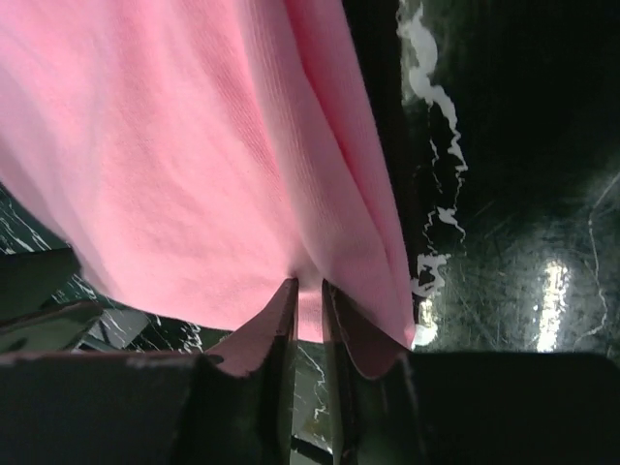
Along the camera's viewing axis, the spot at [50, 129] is 159 mm out.
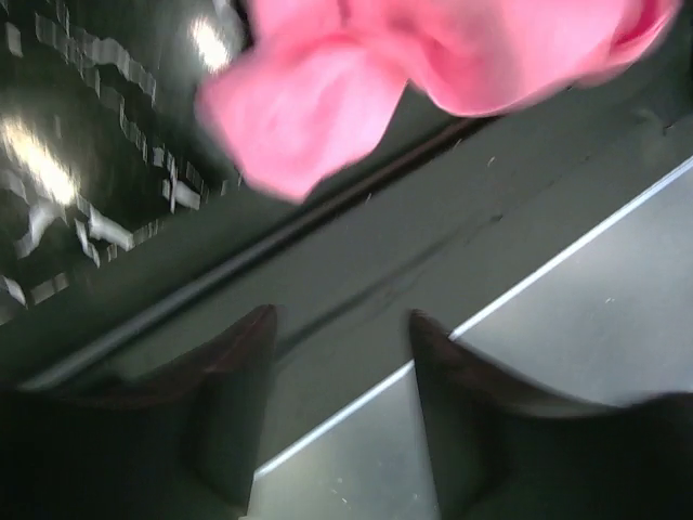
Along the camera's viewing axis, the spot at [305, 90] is 170 mm out.
